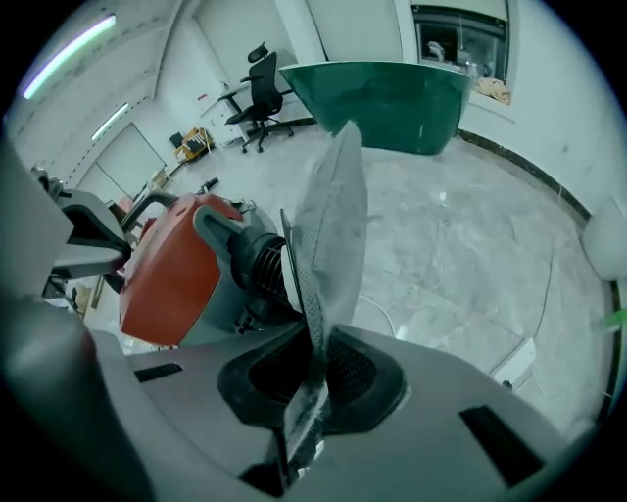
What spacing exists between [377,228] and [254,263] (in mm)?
534

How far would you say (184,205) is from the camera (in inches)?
4.73

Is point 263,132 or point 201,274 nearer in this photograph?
point 201,274

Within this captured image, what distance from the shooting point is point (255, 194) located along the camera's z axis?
921mm

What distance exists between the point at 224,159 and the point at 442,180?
2421mm

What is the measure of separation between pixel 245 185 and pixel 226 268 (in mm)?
1141

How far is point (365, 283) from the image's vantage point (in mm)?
459

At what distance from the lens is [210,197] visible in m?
0.159

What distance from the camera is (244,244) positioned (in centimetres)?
12.1

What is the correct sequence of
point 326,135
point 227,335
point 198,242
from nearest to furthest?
point 198,242, point 227,335, point 326,135

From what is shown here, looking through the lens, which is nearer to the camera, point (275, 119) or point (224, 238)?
point (224, 238)

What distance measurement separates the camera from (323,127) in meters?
0.940

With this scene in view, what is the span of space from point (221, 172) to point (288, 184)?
1186 mm

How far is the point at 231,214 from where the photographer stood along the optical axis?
173 millimetres

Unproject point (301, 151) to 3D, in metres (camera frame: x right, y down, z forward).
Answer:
(-0.103, -0.819, 1.088)

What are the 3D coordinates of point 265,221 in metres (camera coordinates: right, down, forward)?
(-0.082, -0.051, 0.245)

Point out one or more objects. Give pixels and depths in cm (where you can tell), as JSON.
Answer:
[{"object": "black ribbed port", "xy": [257, 266], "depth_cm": 11.5}, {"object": "green curved desk", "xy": [392, 89]}, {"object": "bag", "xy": [333, 217]}, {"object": "office chair", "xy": [260, 93]}]

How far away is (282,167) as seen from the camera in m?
1.020
